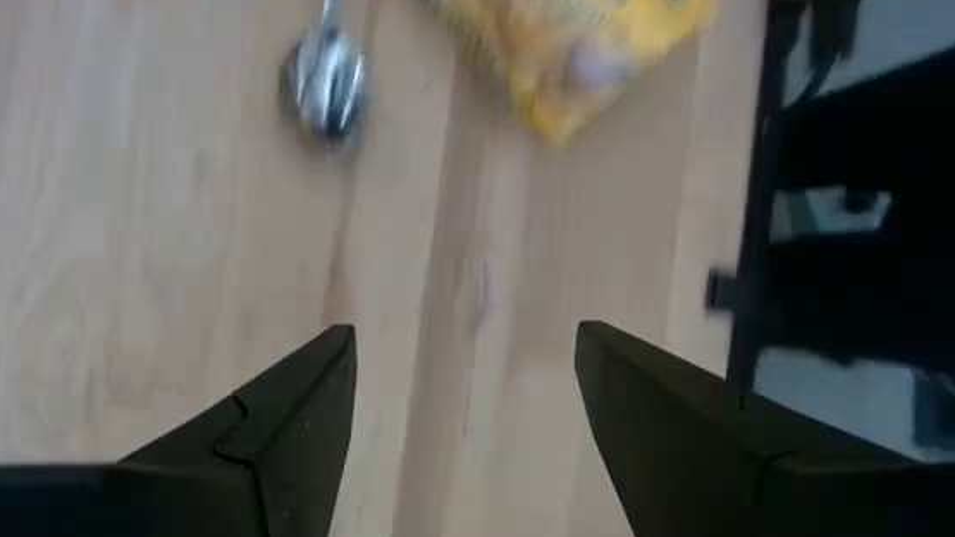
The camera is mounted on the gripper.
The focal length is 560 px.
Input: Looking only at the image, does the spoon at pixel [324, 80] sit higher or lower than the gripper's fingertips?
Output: Higher.
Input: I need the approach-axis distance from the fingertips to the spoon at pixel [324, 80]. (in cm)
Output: 15.2 cm.
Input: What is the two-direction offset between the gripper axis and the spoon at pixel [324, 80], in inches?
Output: 1.9 in to the left and 1.6 in up.
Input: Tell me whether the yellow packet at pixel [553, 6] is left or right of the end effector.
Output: Right.
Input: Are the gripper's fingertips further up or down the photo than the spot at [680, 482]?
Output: Up.
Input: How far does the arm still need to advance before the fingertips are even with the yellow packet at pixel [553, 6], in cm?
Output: 16.6 cm.
